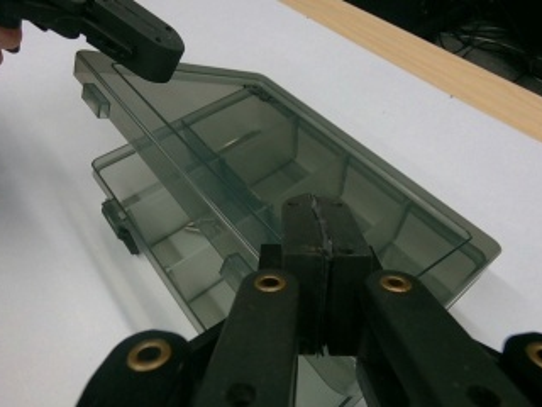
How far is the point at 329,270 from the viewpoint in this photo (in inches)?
3.09

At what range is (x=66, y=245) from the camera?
0.242 m

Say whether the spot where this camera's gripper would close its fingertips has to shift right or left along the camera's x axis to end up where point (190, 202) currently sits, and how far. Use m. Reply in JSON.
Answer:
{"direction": "left", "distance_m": 0.056}

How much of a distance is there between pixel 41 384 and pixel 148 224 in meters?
0.097

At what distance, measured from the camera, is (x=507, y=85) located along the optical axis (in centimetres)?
37.4

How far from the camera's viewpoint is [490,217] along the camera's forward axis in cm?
24.6

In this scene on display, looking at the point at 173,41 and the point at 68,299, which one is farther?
the point at 68,299

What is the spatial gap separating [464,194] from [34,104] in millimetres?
372

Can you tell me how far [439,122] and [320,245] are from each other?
0.273 m

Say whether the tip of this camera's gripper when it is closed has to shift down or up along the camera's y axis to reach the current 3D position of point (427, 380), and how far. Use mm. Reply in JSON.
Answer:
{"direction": "down", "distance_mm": 18}

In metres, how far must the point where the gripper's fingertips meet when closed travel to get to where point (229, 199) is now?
0.100

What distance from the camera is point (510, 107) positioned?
0.353m

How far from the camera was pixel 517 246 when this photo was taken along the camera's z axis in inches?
9.08

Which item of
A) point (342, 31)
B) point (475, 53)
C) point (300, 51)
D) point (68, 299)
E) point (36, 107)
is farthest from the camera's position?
point (475, 53)

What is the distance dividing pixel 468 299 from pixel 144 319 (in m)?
0.186

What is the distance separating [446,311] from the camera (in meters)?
0.063

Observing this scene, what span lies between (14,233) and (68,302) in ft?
0.242

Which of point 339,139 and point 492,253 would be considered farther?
point 339,139

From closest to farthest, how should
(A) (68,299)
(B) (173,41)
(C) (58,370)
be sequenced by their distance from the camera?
(B) (173,41)
(C) (58,370)
(A) (68,299)

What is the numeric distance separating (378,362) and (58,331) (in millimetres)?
200

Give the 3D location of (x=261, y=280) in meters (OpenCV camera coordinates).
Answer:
(-0.002, 0.015, 0.072)

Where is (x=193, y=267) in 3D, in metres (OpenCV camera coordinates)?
(-0.040, 0.033, 0.193)

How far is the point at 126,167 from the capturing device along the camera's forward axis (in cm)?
23.6

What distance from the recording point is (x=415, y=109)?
12.59 inches

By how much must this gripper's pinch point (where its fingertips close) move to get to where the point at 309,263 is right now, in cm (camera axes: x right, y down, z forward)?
(-0.4, 0.6, -3.4)

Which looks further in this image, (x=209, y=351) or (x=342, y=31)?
(x=342, y=31)

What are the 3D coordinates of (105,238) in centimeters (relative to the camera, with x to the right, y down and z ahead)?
(-10.8, 2.3, 24.5)
